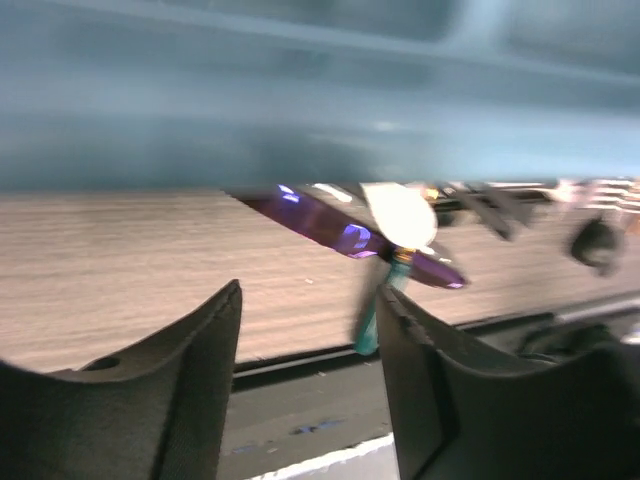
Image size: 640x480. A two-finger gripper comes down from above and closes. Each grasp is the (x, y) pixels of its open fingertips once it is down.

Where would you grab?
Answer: [[342, 332], [377, 343]]

